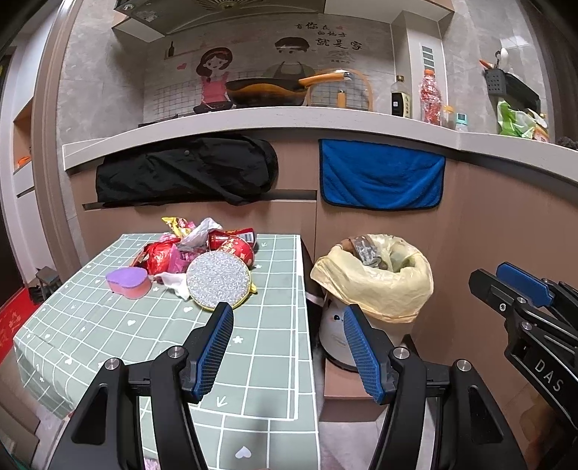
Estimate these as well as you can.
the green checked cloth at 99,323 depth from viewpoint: 0.270 m.
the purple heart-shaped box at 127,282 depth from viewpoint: 0.346 m.
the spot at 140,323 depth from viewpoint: 0.291 m.
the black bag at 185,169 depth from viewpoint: 0.543 m.
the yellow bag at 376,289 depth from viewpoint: 0.396 m.
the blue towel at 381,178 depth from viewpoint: 0.538 m.
